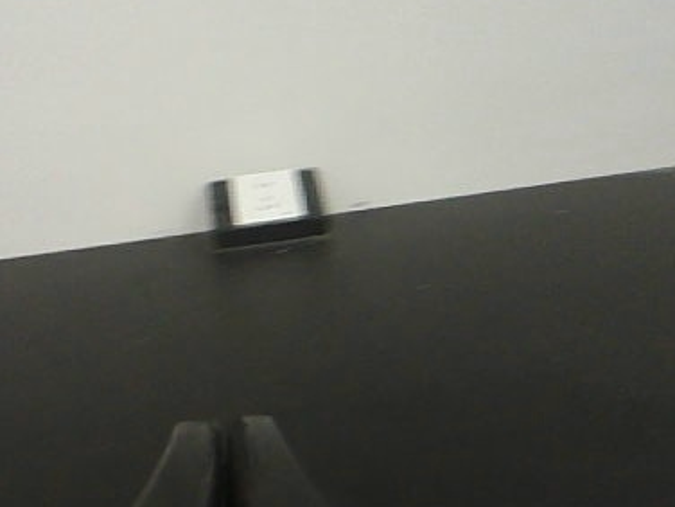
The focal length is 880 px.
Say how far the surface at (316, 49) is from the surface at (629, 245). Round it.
43 centimetres
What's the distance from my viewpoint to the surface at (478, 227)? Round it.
108 centimetres
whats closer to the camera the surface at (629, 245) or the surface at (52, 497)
the surface at (52, 497)
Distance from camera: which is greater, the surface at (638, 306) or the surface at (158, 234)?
the surface at (158, 234)
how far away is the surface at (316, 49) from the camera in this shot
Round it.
112 centimetres
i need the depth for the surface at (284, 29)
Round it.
110 centimetres
